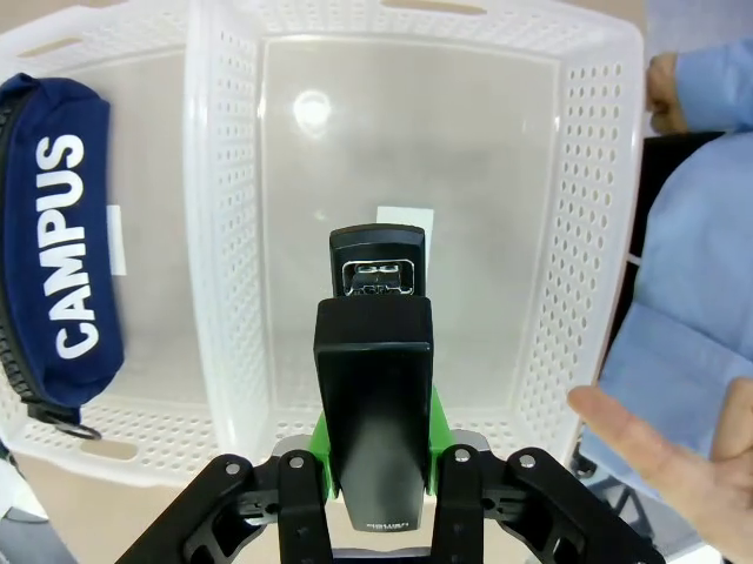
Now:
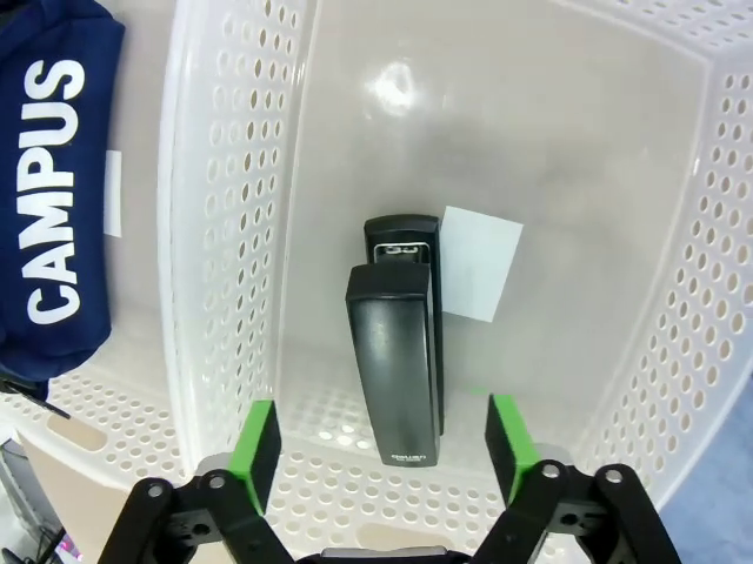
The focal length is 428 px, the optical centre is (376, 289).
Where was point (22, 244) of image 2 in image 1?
[47, 292]
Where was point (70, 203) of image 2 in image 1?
[83, 253]
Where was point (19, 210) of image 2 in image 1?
[42, 264]
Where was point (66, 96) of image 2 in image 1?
[69, 165]
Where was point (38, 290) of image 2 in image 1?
[63, 330]
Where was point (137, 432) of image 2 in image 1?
[161, 437]
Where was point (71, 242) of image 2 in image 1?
[87, 285]
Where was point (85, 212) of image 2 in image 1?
[96, 258]
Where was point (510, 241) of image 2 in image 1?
[427, 223]
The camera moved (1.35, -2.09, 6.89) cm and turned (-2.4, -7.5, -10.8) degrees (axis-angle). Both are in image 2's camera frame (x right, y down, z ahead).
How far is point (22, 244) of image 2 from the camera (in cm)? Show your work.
Same point in image 1: (47, 292)
Lens distortion: too large to triangulate
Estimated depth ≈ 17.3 cm
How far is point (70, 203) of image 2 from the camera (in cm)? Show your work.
Same point in image 1: (83, 253)
Lens distortion: too large to triangulate
Estimated depth ≈ 18.8 cm
